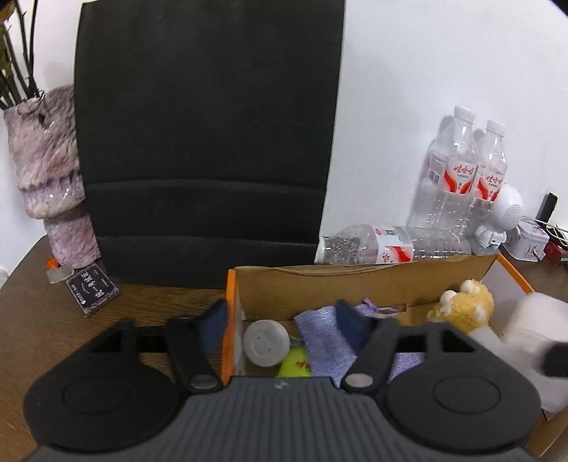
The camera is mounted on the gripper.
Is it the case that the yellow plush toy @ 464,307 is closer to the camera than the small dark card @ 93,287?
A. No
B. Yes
B
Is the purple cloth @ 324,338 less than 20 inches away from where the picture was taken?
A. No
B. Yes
B
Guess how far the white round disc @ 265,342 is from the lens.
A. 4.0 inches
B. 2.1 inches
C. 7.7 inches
C
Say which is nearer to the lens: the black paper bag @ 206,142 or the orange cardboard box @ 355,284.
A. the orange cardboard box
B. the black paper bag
B
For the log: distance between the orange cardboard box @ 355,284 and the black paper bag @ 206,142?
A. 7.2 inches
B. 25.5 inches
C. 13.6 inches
A
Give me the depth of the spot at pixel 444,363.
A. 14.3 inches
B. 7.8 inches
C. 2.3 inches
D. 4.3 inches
C
